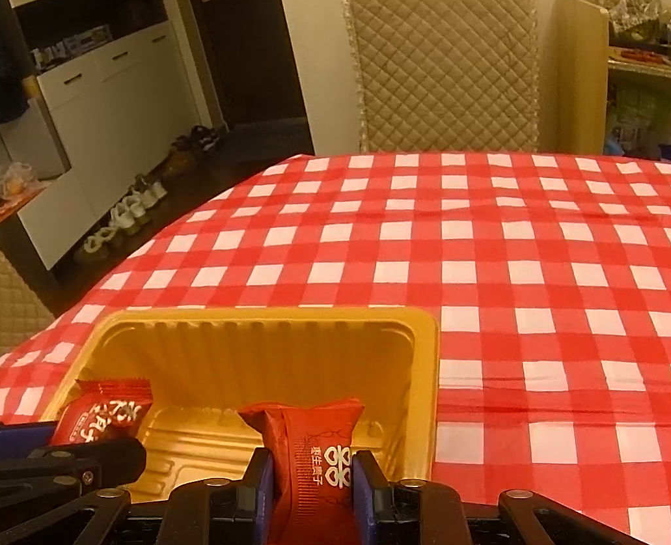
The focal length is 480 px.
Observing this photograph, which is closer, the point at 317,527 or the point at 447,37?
the point at 317,527

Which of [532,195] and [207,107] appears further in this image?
[207,107]

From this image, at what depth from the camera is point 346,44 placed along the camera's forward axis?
1263mm

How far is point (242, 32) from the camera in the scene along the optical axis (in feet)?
9.35

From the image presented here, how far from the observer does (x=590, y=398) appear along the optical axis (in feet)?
0.87

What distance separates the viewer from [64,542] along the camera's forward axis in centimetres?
6.7

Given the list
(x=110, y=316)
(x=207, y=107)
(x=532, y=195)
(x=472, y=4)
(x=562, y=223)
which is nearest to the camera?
(x=110, y=316)

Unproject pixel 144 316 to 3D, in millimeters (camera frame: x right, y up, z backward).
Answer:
(-121, -26, -290)

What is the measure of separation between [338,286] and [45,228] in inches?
77.97

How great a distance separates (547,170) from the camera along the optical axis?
513mm

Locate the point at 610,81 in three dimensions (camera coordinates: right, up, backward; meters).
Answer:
(0.742, 0.545, -1.096)

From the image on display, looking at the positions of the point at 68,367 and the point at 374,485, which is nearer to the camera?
the point at 374,485

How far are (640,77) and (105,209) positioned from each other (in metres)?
2.33

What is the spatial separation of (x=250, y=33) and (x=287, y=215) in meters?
2.82

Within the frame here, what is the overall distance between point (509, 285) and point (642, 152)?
1119mm

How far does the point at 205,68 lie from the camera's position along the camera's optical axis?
9.825 feet

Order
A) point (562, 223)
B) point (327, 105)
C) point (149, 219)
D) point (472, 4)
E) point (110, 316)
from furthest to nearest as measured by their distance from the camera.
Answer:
1. point (149, 219)
2. point (327, 105)
3. point (472, 4)
4. point (562, 223)
5. point (110, 316)

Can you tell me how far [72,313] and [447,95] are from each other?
937 mm

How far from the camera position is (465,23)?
3.185 feet

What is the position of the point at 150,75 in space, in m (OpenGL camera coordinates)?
(-1.063, 1.199, -2.563)

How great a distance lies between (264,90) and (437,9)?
2301 millimetres

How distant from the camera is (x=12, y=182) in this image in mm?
1843

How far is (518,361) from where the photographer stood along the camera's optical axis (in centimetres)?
29.9
